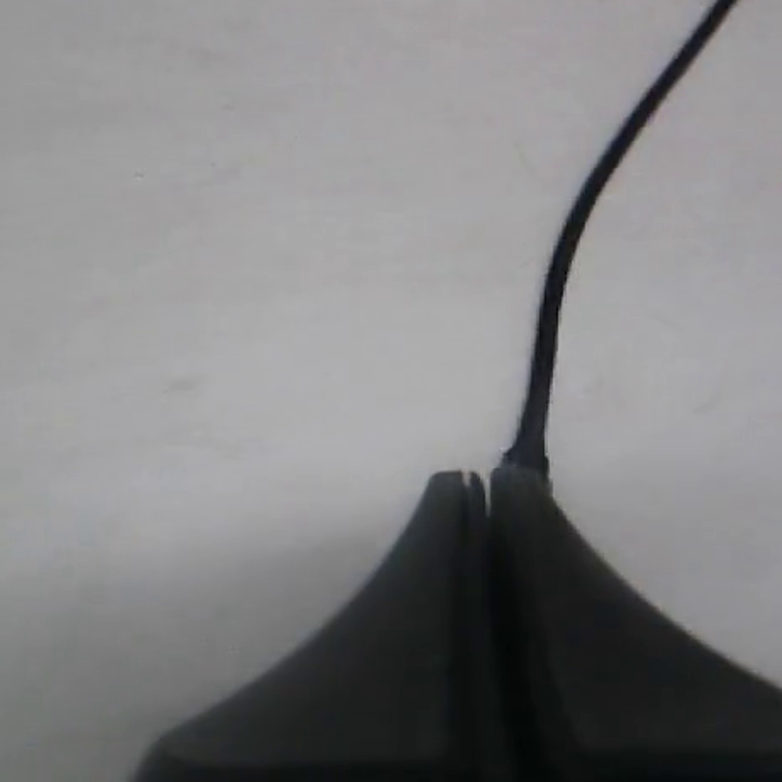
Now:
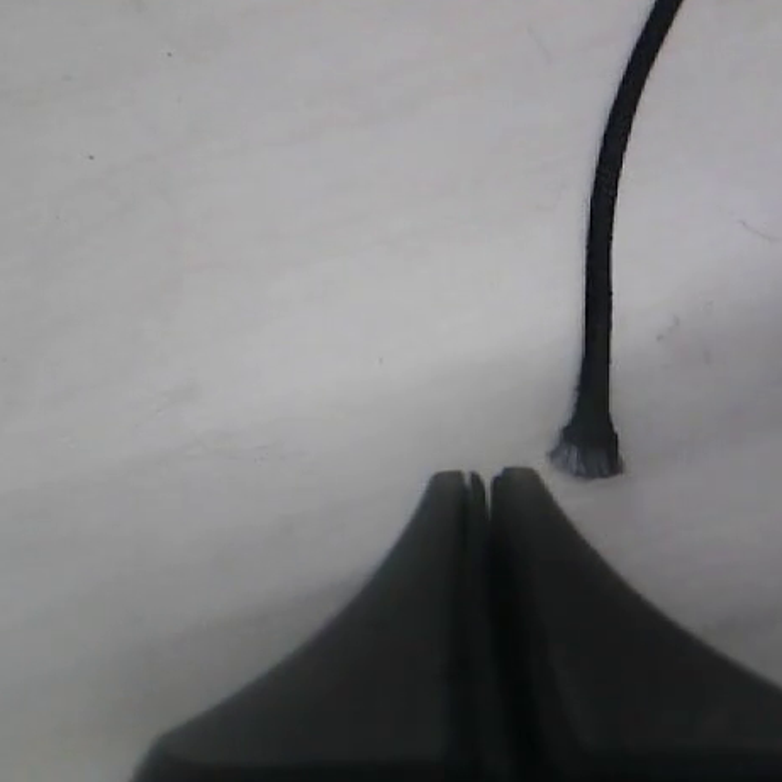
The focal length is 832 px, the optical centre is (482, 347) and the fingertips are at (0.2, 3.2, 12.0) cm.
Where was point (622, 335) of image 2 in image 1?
[558, 384]
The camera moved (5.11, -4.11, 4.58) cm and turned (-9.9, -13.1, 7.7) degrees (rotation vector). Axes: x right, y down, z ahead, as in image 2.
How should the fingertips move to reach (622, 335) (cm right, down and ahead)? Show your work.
Match in image 1: (558, 384)
Lens distortion: small
Without the rotation = (558, 384) rotated by (9.9, 13.1, -7.7) degrees = (754, 213)
Shift in x = 754 - 622 = 132 px
Pixels from centre = 754 - 482 = 272 px
Depth = (focal length · move right - pixels from centre · move ahead) / shift = (832 · 5.11 - 272 · 4.58) / 132 = (4251.52 - 1245.76) / 132 = 3005.76 / 132 = 22.8 cm
Right of the camera = (x - centre x) · depth / focal length = (622 - 482) · 22.8 / 832 = 3.8 cm
Down from the camera = (y - centre y) · depth / focal length = (335 - 347) · 22.8 / 832 = -0.3 cm
Offset = (right, down, depth) - fingertips = (3.8, -0.3, 22.8) - (0.2, 3.2, 12.0) = (3.6, -3.5, 10.8) cm
Between the fingers? no
